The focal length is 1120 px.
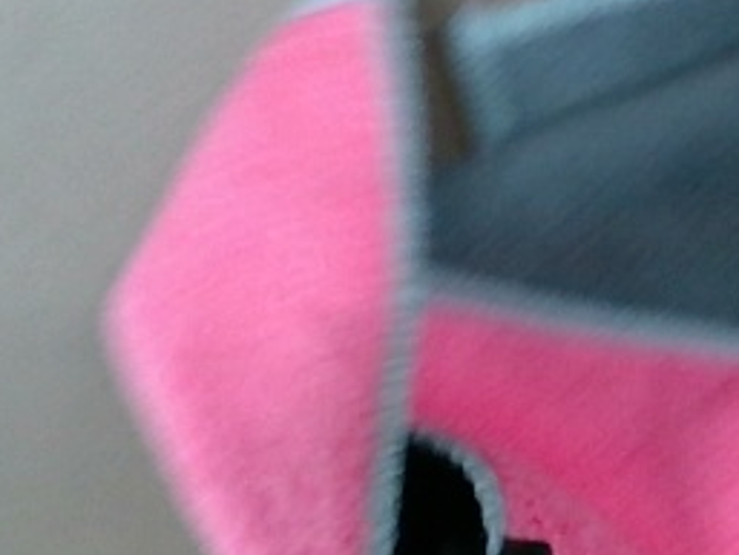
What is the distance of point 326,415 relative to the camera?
179 millimetres

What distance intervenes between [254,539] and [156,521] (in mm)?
75

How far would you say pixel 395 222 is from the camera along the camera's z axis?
187mm

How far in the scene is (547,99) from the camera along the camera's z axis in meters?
0.20

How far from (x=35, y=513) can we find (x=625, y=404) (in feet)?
0.42

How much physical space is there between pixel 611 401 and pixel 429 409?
34 millimetres

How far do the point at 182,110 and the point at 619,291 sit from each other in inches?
3.52

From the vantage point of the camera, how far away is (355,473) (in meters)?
0.17

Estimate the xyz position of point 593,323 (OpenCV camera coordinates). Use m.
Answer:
(0.043, 0.009, 0.210)

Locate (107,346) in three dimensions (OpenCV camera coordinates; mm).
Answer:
(-51, 13, 237)

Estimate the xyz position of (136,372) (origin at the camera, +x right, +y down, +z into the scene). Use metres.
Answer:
(-0.044, 0.018, 0.227)

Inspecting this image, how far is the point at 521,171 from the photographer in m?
0.21

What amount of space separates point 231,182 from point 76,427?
7.0 cm

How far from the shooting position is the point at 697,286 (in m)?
0.21

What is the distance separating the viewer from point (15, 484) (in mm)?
252

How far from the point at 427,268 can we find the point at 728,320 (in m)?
0.06

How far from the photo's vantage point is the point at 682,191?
0.20 metres

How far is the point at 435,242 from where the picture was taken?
0.693ft
